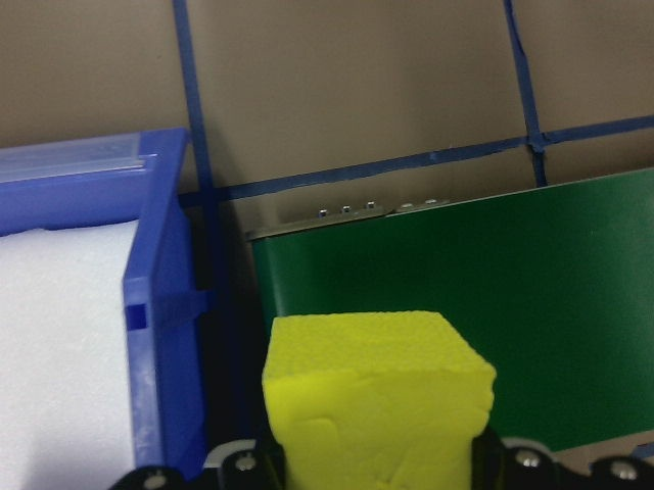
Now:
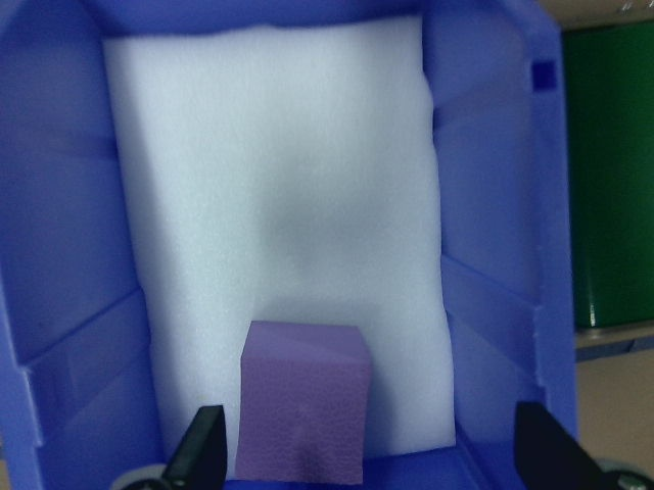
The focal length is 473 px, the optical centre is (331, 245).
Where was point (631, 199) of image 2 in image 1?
hidden
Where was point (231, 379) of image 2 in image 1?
out of view
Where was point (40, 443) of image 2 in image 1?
out of view
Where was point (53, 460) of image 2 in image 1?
out of view
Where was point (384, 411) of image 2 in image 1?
out of view
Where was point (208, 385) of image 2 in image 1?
out of view
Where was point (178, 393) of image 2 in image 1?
out of view
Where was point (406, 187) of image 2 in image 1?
hidden
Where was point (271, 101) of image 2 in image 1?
[44, 295]
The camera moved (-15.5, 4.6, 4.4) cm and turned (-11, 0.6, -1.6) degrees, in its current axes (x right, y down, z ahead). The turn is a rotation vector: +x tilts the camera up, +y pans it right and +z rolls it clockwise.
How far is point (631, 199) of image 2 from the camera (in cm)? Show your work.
Same point in image 1: hidden, so can't triangulate
Estimated depth ≈ 23.4 cm
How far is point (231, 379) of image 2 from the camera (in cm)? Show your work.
Same point in image 1: out of view, so can't triangulate
Estimated depth ≈ 26.9 cm
